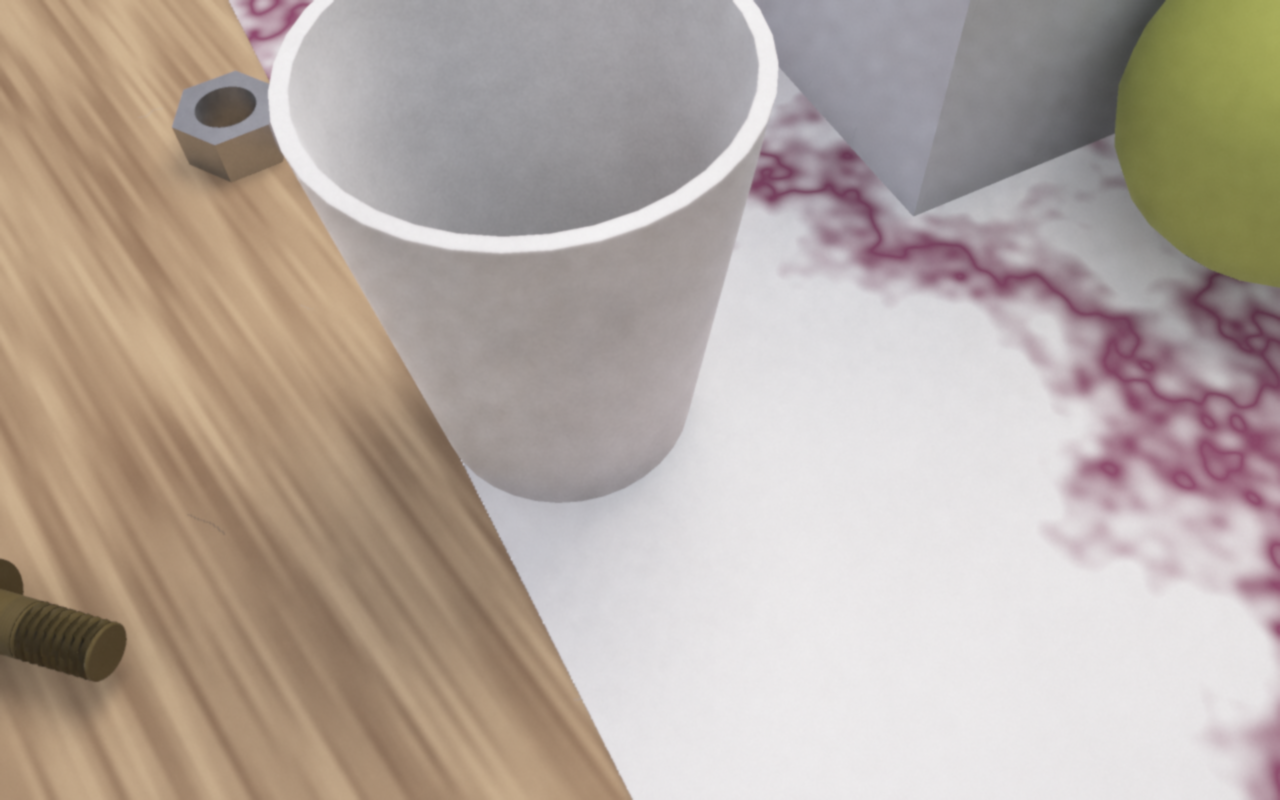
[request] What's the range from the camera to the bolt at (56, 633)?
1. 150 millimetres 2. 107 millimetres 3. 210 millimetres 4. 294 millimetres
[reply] 3
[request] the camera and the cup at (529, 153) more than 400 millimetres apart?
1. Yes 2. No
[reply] 2
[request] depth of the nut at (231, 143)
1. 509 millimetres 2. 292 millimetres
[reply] 2
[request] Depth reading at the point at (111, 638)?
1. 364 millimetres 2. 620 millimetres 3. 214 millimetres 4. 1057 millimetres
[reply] 3
